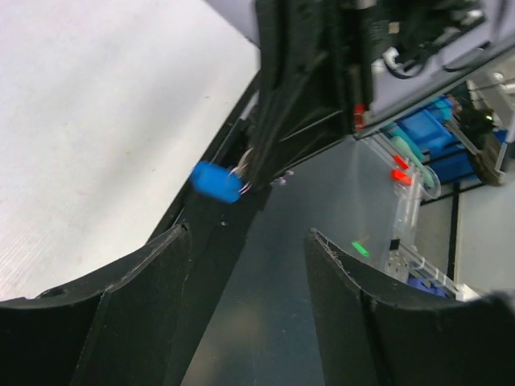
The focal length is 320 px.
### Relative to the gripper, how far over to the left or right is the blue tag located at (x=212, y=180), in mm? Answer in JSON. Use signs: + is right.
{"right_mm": -27}

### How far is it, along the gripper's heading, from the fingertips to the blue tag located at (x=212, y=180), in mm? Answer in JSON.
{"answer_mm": 68}

